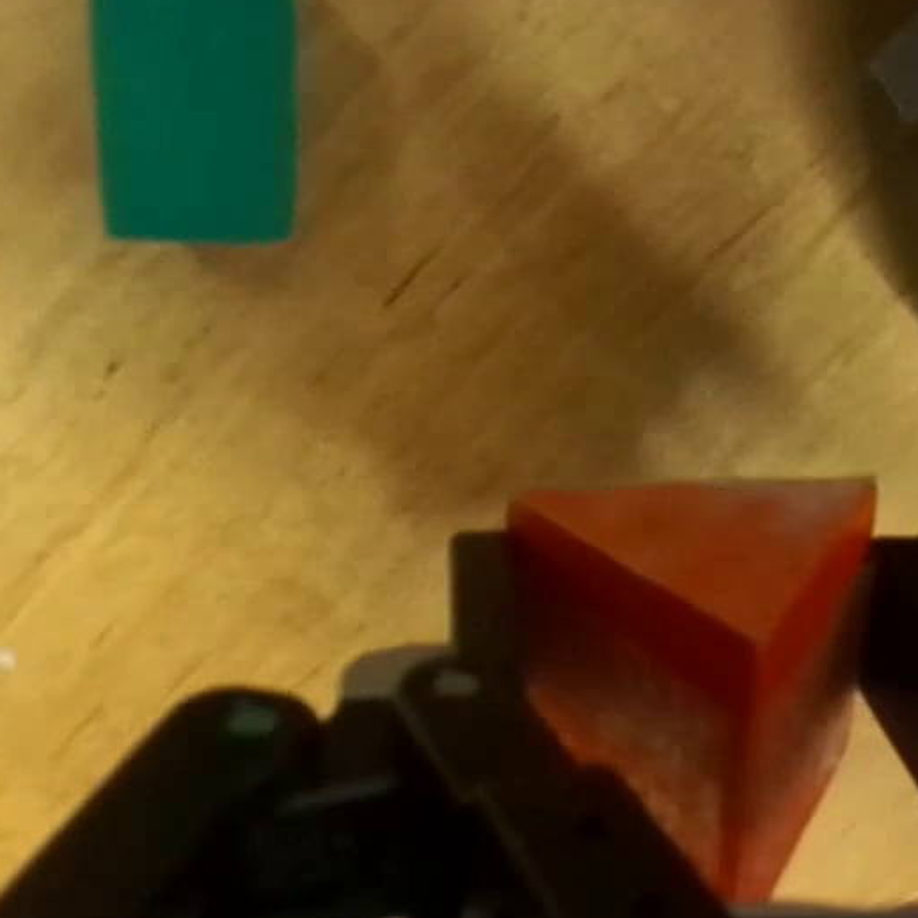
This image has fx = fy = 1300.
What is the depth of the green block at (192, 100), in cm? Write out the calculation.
Physical span ~ 2.4 cm
Opposite edges: (96, 102), (295, 99)
Apparent span = sqrt((295 - 96)**2 + (102 - 99)**2) = 199 px
Depth = focal length * physical span / apparent span = 1300 * 2.4 / 199 = 15.7 cm
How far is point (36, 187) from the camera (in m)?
0.19
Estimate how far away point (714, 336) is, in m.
0.22
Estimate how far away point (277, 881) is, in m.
0.11
